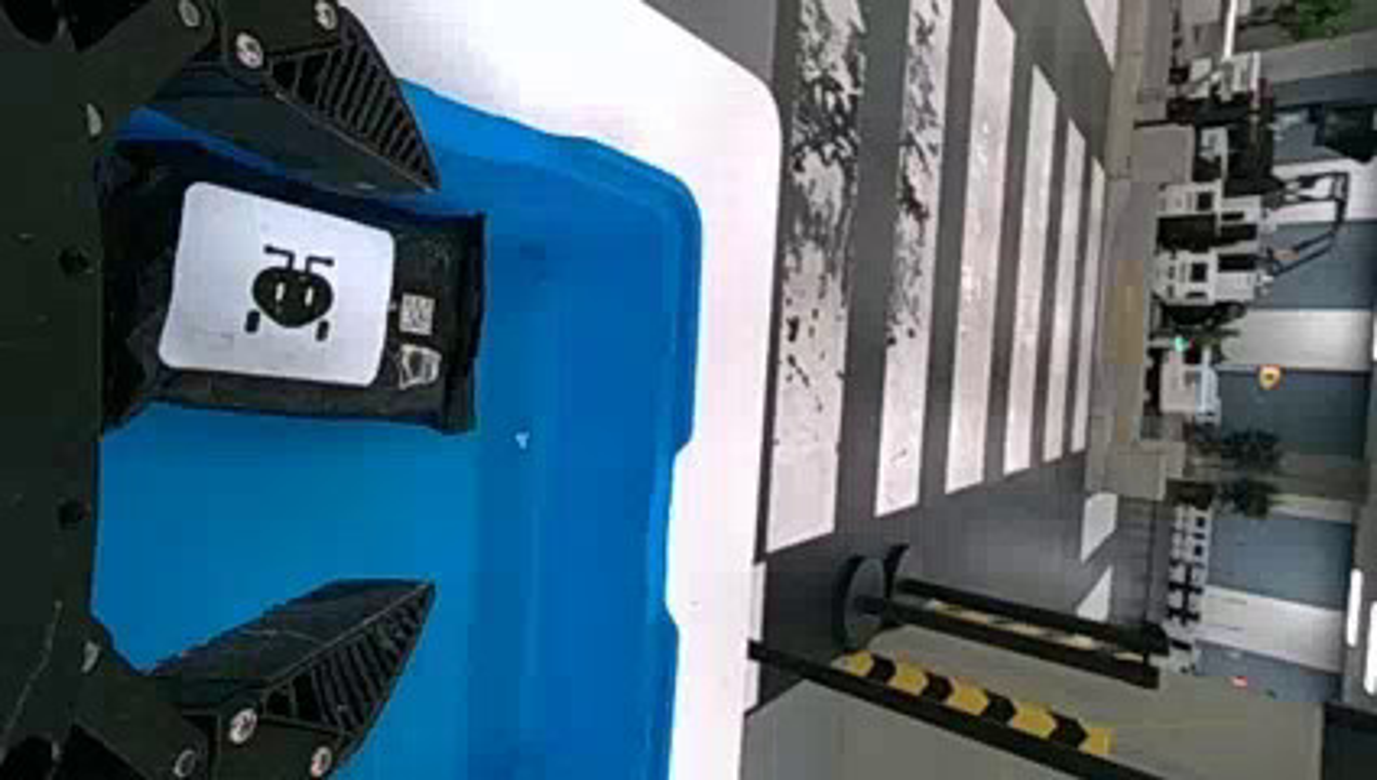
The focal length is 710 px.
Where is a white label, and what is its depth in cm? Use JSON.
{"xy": [284, 268], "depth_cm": 22.1}
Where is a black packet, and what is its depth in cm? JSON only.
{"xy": [423, 391], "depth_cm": 27.2}
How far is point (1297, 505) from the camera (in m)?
10.155
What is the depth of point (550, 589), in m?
0.343
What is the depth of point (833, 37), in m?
2.052
